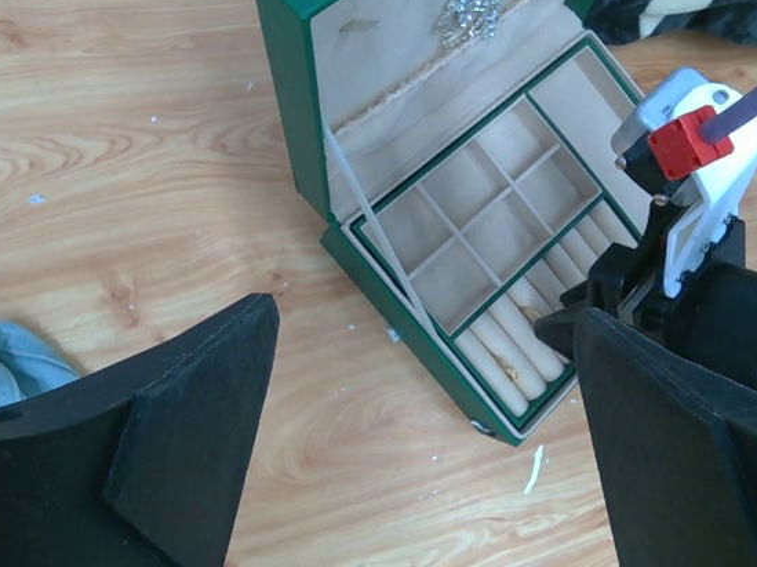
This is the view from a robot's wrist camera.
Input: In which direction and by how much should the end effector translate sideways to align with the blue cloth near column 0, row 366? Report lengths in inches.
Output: Left: 8.8 inches.
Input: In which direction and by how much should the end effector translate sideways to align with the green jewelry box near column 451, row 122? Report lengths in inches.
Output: Right: 0.5 inches.
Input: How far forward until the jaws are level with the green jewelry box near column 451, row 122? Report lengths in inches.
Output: About 8.4 inches.
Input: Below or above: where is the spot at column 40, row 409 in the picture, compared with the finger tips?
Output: Below.
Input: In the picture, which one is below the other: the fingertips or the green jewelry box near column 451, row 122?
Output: The fingertips.
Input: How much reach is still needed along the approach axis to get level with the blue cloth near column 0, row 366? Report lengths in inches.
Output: About 2.4 inches.
